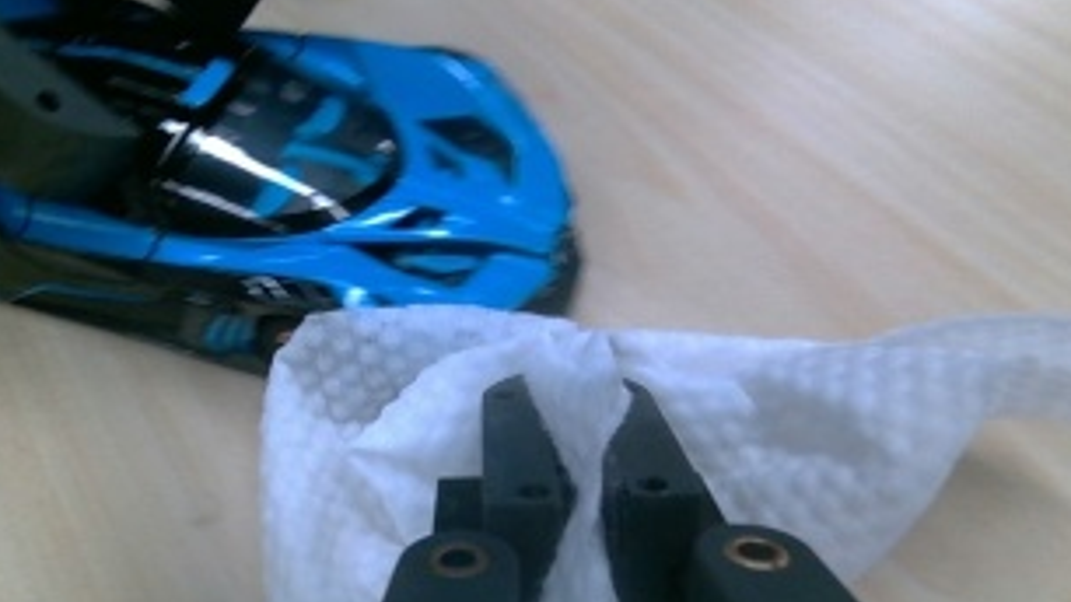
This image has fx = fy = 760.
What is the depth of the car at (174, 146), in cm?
13.4
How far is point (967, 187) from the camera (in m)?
0.158
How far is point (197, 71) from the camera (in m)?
0.126
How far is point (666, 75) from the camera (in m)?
0.179
